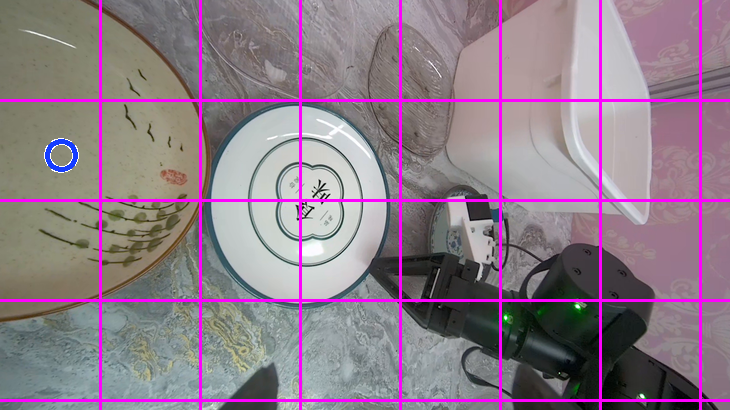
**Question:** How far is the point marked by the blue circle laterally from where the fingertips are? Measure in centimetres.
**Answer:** 21.1 centimeters left

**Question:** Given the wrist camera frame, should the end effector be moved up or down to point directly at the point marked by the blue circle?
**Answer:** Up

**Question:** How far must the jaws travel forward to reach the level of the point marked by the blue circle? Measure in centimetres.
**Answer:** 12.8 centimeters

